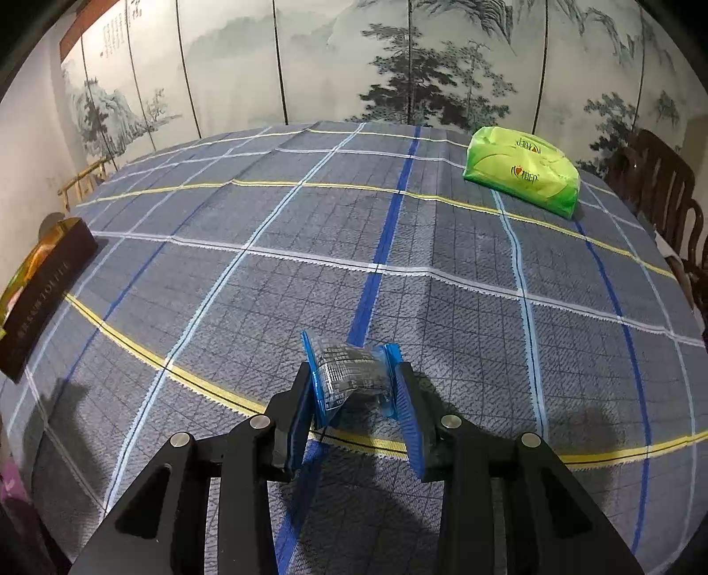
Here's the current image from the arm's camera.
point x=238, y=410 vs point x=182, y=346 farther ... Point x=182, y=346.
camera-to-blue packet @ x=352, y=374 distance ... 0.105 m.
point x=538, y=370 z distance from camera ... 0.124 m.
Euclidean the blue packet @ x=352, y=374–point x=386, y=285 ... 0.077 m.
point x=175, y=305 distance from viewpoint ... 0.164 m.
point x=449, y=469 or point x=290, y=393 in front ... Point x=449, y=469.
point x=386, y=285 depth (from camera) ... 0.168 m.
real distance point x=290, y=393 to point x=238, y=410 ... 0.048 m.
